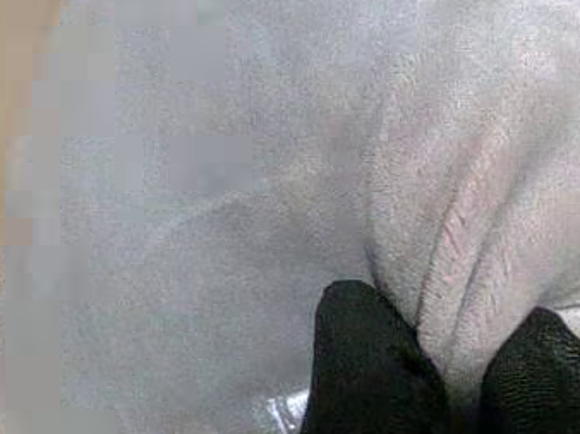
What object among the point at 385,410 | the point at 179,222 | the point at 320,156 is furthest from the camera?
the point at 179,222

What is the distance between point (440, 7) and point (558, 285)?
0.039 metres

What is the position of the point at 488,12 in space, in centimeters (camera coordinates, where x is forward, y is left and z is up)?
(8.7, -2.5, 2.6)

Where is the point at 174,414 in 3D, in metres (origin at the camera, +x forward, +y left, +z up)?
(0.120, 0.019, -0.034)

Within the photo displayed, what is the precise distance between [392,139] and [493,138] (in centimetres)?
1.2

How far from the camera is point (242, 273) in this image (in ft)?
0.354

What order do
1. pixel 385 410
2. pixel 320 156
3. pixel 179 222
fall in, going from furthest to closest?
pixel 179 222, pixel 320 156, pixel 385 410

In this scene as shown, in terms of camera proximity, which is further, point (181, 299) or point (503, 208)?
point (181, 299)

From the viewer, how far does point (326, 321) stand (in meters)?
0.080

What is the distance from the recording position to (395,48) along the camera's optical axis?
0.294 feet

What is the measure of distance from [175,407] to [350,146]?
0.187ft

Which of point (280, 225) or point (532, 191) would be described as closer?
point (532, 191)

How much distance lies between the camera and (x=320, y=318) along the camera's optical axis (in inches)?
3.29

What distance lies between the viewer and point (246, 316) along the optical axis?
0.355 ft

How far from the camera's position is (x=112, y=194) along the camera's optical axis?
0.134m

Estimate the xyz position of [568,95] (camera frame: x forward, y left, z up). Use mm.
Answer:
(81, -34, 15)

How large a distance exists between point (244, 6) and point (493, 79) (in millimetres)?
51

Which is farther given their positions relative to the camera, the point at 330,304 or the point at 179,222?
the point at 179,222

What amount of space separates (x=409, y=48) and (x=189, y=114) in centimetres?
4.6

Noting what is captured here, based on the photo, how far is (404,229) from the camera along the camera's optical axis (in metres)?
0.079

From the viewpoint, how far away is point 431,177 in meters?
0.078

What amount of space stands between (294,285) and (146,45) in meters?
0.061

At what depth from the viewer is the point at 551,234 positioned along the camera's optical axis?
0.076 metres
